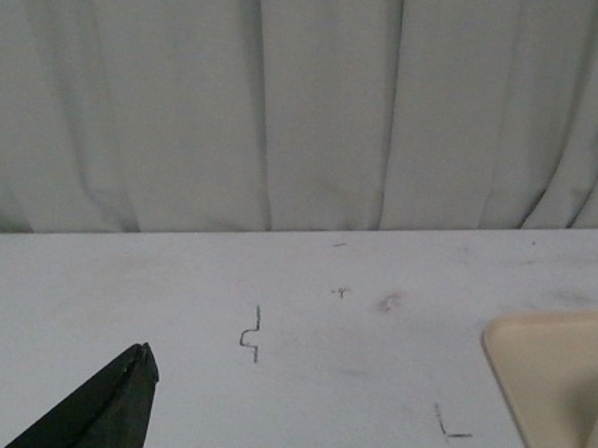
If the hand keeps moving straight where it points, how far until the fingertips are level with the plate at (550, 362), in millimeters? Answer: Around 258mm forward.
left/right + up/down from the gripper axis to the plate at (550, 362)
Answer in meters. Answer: You'd move 0.174m to the right and 0.246m down.
